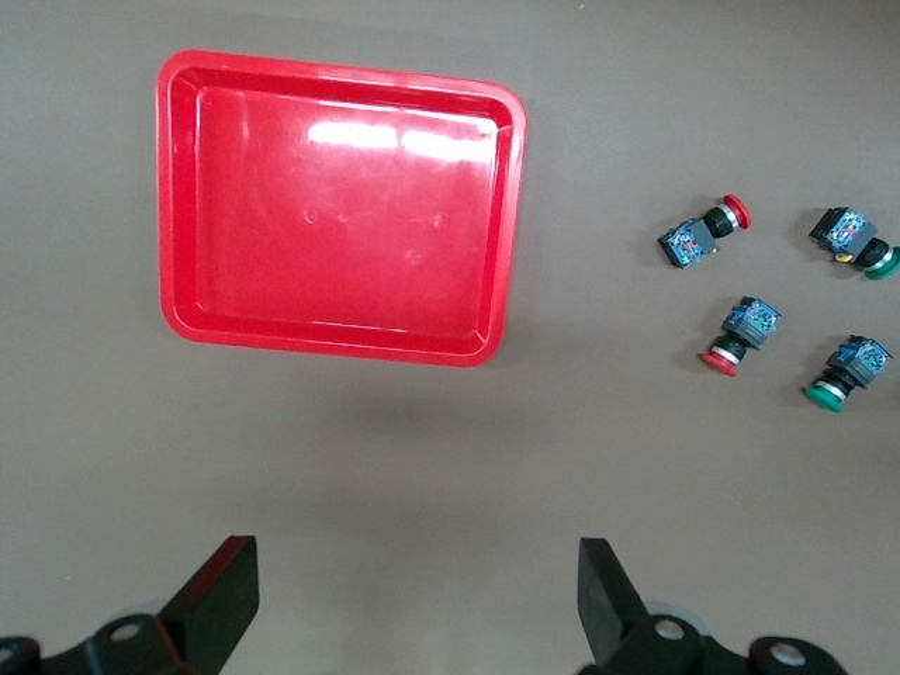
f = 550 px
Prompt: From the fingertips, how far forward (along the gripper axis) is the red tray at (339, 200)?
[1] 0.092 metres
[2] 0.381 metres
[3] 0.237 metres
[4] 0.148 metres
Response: [2]

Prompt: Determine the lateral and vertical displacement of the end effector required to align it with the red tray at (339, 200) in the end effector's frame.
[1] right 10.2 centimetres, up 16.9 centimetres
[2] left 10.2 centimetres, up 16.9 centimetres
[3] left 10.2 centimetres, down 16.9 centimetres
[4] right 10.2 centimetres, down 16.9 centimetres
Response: [2]

